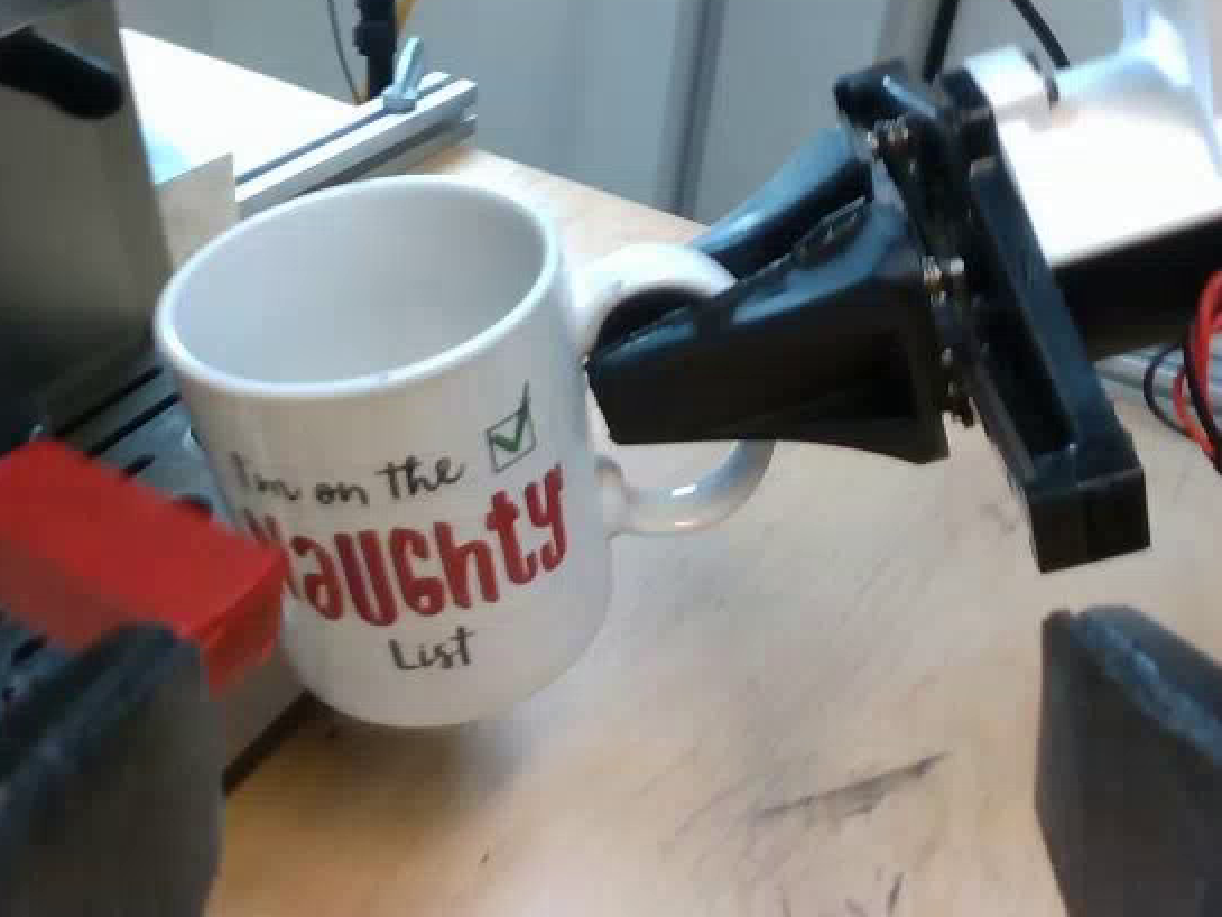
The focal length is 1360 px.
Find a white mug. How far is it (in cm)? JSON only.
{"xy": [373, 344], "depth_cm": 31.5}
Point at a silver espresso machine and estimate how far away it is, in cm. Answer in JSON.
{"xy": [14, 227], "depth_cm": 41.4}
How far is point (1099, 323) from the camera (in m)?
0.264
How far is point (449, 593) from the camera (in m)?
0.273
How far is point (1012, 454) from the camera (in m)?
0.234
